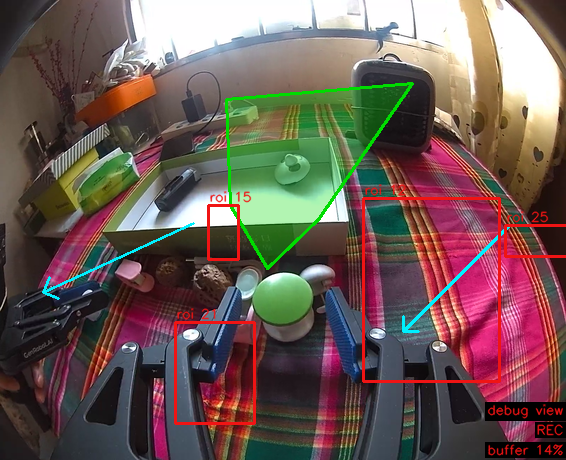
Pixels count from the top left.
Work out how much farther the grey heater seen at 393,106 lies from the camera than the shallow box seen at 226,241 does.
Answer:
56 mm
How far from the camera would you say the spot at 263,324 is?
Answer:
132 mm
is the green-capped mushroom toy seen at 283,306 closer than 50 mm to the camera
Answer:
no
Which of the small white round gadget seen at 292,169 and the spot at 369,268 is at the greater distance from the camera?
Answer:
the small white round gadget seen at 292,169
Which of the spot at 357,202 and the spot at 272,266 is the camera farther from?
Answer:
the spot at 357,202
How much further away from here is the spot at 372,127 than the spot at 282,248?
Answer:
89 mm
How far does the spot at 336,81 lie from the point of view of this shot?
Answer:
459 mm
